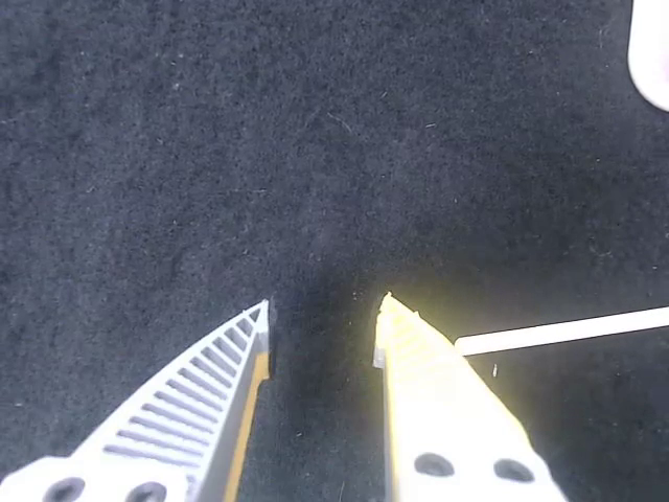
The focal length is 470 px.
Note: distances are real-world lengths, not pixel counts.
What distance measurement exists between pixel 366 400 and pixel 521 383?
5.1cm

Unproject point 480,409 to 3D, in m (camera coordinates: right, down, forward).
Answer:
(0.029, 0.030, 0.088)

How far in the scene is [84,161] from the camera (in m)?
0.15

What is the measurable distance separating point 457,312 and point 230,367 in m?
0.08

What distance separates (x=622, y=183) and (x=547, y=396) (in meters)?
0.08

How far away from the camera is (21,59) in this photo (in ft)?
0.49

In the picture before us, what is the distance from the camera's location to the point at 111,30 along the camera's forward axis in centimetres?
15.2

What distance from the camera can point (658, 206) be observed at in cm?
16.3

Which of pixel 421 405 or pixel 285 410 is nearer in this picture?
pixel 421 405

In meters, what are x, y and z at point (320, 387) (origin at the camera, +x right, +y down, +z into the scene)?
(-0.001, 0.045, 0.149)

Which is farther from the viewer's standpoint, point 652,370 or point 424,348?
point 652,370

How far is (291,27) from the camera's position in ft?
0.51

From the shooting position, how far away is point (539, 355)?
157mm

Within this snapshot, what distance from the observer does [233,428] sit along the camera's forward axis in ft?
0.30

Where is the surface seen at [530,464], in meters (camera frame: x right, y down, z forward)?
(0.033, 0.035, 0.075)

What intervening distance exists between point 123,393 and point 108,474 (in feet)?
0.26

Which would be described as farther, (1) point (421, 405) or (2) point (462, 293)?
(2) point (462, 293)

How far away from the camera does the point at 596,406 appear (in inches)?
6.18

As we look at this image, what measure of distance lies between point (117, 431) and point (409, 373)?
2.22 inches

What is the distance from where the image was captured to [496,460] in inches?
2.98
